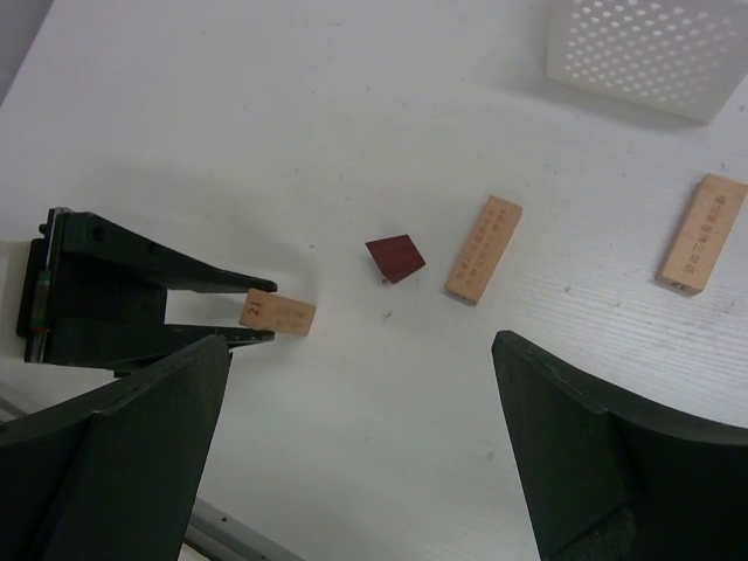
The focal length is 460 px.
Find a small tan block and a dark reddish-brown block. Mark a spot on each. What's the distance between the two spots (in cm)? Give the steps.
Small tan block: at (269, 312), depth ~ 29.8 cm
Dark reddish-brown block: at (399, 260), depth ~ 33.9 cm
Difference in the image plane ~ 9.3 cm
Depth difference = 33.9 - 29.8 = 4.1 cm
Total distance = sqrt(difference in the image plane**2 + depth difference**2) = sqrt(9.3**2 + 4.1**2) = 10.2 cm
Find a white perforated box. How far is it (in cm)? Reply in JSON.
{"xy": [669, 55], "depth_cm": 27.4}
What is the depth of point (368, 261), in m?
0.360
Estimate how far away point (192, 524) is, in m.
0.351
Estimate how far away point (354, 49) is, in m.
0.411
